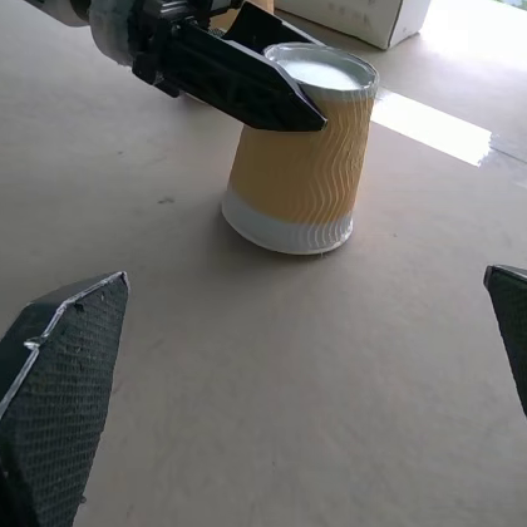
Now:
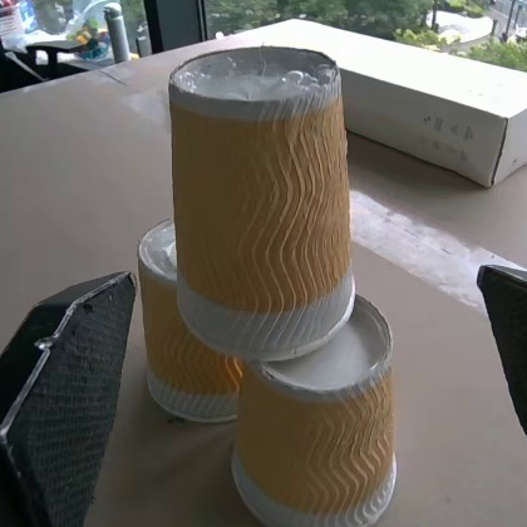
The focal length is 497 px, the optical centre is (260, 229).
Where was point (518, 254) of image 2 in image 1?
[419, 96]
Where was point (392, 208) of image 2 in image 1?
hidden
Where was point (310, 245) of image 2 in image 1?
moved
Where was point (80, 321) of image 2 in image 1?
on the gripper
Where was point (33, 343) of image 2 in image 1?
on the gripper
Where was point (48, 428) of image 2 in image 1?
on the gripper
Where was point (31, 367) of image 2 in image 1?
on the gripper
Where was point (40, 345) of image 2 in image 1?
on the gripper
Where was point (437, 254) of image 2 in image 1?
hidden
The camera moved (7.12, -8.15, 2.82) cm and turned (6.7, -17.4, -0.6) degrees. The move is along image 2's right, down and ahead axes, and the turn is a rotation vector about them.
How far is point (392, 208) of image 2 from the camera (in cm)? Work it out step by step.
Same point in image 1: hidden, so can't triangulate
Depth by eye ≈ 38.1 cm
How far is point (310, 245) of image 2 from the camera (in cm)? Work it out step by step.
Same point in image 1: it moved, so can't triangulate
Depth by eye ≈ 14.9 cm
